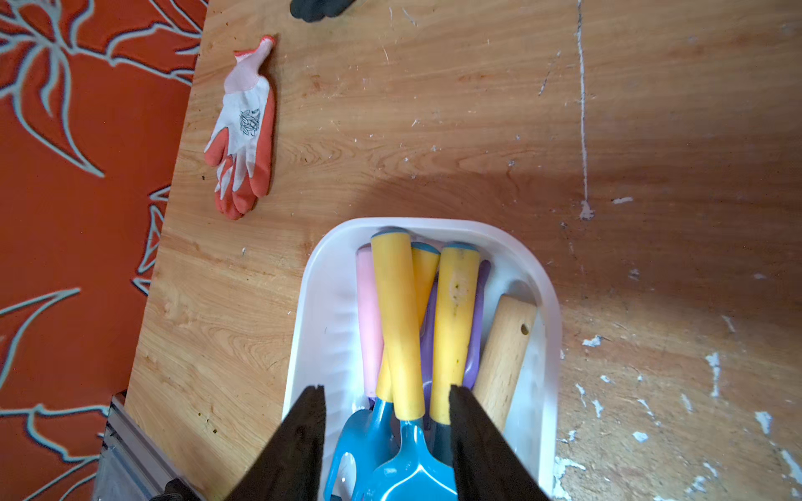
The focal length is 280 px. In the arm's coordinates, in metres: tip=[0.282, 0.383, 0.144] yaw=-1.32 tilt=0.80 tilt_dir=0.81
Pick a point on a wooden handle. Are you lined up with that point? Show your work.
Wooden handle: at (504, 356)
Spot straight below the gripper: (464, 358)
Error right in the picture ≈ 0.021 m
Error up in the picture ≈ 0.002 m
Picture right, in the arm's axes = (cos(yaw), sin(yaw)) = (cos(-1.32), sin(-1.32)) = (0.248, -0.969)
Picture up, in the arm's axes = (-sin(yaw), cos(yaw)) = (0.969, 0.248)
Move = error right · picture right + error up · picture up = 0.021 · (0.248, -0.969) + 0.002 · (0.969, 0.248) = (0.007, -0.020) m
New position = tip + move = (0.282, 0.383) + (0.007, -0.020) = (0.289, 0.363) m
Distance to move = √(0.007² + (-0.020)²) = 0.021 m
Lined up (within 0.02 m)? 0.021 ≥ 0.02, so no
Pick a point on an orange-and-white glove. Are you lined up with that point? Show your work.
Orange-and-white glove: at (245, 130)
Spot straight below the gripper: (464, 358)
Error right in the picture ≈ -0.267 m
Error up in the picture ≈ 0.226 m
Picture right, in the arm's axes = (cos(yaw), sin(yaw)) = (cos(-1.32), sin(-1.32)) = (0.248, -0.969)
Picture up, in the arm's axes = (-sin(yaw), cos(yaw)) = (0.969, 0.248)
Move = error right · picture right + error up · picture up = -0.267 · (0.248, -0.969) + 0.226 · (0.969, 0.248) = (0.153, 0.315) m
New position = tip + move = (0.282, 0.383) + (0.153, 0.315) = (0.435, 0.698) m
Distance to move = √(0.153² + 0.315²) = 0.350 m
Lined up (within 0.02 m)? 0.350 ≥ 0.02, so no
